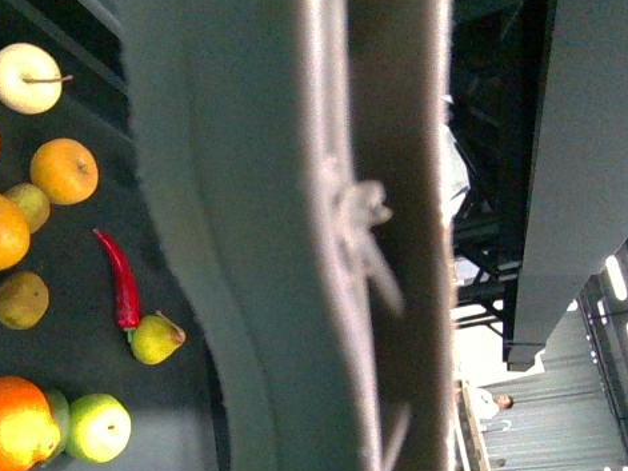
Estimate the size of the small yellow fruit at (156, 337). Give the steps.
True size: about 7.1 cm
Edge pixels: (136, 357), (171, 323)
Size in pixels = sqrt((171 - 136)^2 + (357 - 323)^2) = 49 px
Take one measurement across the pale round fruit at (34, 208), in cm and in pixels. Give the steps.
True size: about 5.0 cm
Edge pixels: (18, 184), (44, 222)
Size in pixels = sqrt((44 - 18)^2 + (222 - 184)^2) = 46 px
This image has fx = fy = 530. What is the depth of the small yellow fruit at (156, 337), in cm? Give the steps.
Distance from the camera = focal length * true size / size in pixels = 530 * 7.1 / 49 = 76.8 cm
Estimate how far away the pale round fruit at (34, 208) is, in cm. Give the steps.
Distance from the camera = focal length * true size / size in pixels = 530 * 5.0 / 46 = 57.6 cm
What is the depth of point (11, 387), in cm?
49.3
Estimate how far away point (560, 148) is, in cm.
35.8
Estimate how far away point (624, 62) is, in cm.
26.3
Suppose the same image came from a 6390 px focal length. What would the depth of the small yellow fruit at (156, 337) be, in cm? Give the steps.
Distance from the camera = focal length * true size / size in pixels = 6390 * 7.1 / 49 = 925.9 cm
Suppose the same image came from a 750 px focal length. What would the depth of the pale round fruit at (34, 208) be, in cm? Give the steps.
Distance from the camera = focal length * true size / size in pixels = 750 * 5.0 / 46 = 81.5 cm
